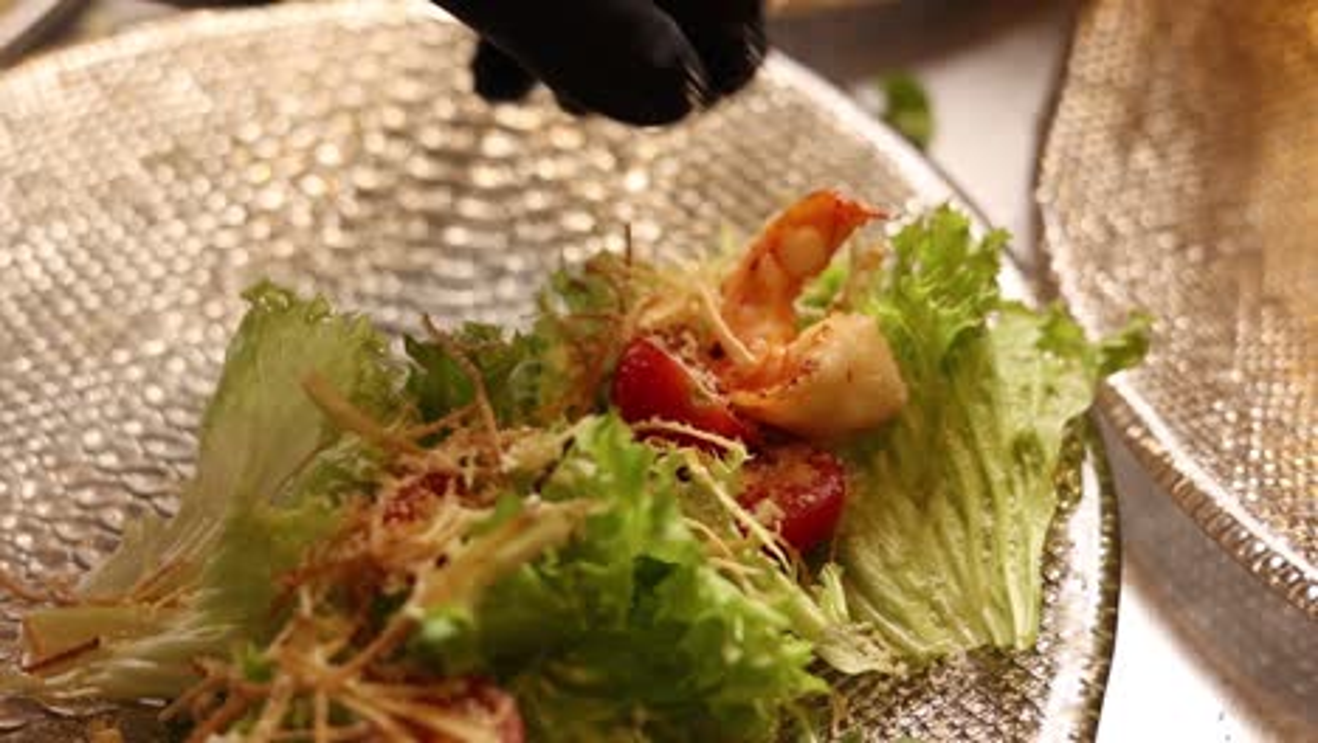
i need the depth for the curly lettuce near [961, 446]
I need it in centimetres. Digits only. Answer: 65.7
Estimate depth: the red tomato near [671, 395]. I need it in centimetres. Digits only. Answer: 63.8
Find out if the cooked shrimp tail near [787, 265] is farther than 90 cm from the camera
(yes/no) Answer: no
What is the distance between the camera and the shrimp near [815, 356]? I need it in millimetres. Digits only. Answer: 638
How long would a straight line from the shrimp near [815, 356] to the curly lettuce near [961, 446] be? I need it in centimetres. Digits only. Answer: 4.3
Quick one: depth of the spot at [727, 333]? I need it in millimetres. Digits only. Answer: 653
